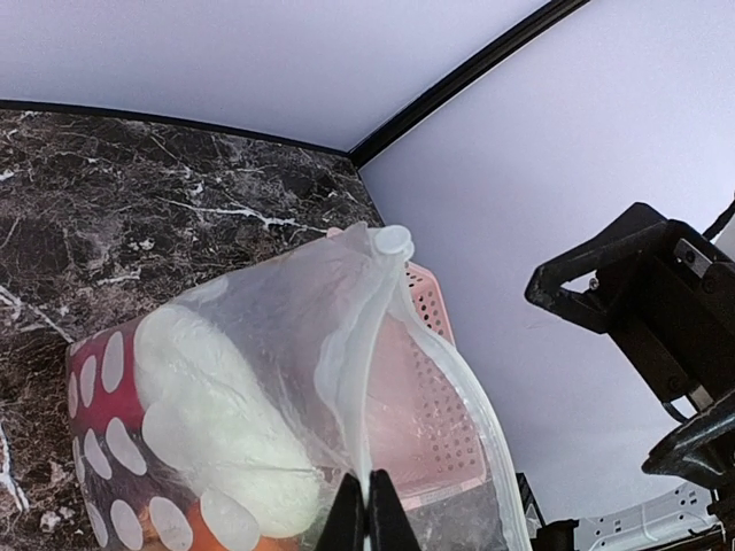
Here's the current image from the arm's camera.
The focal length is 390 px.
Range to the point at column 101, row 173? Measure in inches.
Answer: It's about 13 in away.
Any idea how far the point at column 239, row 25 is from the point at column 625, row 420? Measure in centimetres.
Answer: approx 83 cm
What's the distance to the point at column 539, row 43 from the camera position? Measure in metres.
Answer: 0.58 m.
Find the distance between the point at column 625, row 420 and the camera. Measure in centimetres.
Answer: Close to 55 cm.
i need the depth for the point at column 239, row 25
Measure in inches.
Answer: The depth is 15 in.
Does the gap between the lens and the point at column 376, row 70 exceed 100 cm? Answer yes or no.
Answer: No
